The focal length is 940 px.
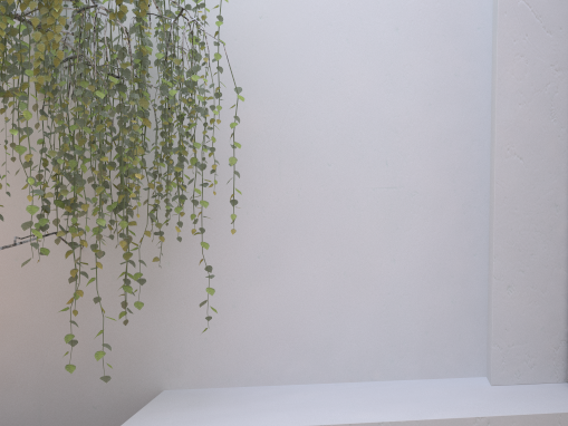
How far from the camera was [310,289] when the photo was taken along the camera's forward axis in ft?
12.2

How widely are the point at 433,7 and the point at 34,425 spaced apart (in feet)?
6.73

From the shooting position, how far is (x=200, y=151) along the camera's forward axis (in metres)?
3.75

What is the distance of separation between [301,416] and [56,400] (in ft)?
3.39

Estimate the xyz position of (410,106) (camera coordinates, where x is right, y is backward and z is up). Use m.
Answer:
(0.45, -3.67, 0.41)

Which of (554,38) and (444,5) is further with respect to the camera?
(444,5)

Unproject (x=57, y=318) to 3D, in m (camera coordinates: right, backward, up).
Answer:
(-0.74, -3.81, -0.38)

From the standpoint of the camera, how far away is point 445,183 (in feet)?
12.0

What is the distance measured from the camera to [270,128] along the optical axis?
3.72 m

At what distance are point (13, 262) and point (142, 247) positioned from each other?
0.41m

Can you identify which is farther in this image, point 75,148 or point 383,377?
point 383,377

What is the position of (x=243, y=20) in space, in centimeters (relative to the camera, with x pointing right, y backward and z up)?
(-14, -373, 70)

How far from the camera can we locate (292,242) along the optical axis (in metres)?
3.72

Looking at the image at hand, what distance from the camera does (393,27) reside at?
3670mm

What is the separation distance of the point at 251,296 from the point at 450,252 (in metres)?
0.74

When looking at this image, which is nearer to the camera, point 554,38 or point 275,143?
point 554,38

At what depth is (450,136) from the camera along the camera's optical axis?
3.65m

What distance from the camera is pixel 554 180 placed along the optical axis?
135 inches

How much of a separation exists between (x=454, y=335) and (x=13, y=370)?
1.52 metres

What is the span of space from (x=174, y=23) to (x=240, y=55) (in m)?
0.42

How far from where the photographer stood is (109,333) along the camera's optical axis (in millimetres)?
3787
